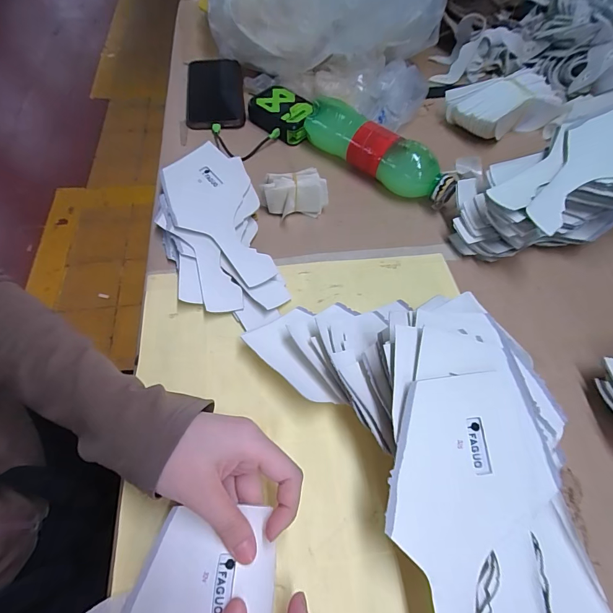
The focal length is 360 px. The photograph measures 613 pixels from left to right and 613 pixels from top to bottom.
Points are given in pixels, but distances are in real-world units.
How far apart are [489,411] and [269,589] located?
0.181m

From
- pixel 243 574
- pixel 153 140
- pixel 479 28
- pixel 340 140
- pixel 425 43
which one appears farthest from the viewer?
pixel 153 140

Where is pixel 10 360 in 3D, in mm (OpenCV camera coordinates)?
(-222, 41, 268)

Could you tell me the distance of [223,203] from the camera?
1.280 feet

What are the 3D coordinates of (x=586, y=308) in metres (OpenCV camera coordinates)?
(0.290, 0.002, 0.370)

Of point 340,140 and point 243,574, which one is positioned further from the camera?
point 340,140

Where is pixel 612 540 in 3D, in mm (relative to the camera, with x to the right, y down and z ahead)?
(226, 173, 264)

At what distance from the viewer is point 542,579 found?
21.0 centimetres

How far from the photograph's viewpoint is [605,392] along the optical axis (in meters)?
0.300

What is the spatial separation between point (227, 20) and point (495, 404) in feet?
1.896

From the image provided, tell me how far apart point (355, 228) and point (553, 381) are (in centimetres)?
25.1

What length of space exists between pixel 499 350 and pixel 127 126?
1775 millimetres

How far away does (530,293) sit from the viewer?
382 millimetres

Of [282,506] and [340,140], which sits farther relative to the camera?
[340,140]

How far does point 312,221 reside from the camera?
0.419m

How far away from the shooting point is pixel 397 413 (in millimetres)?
238

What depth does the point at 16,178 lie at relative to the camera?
168.6 cm

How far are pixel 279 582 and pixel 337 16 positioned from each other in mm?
559

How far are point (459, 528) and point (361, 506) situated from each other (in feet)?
0.232

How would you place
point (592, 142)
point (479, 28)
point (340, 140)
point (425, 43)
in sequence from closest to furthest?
point (592, 142) < point (340, 140) < point (425, 43) < point (479, 28)

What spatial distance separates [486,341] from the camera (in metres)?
0.266

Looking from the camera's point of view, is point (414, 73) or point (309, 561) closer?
point (309, 561)

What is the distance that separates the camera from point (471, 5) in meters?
0.563
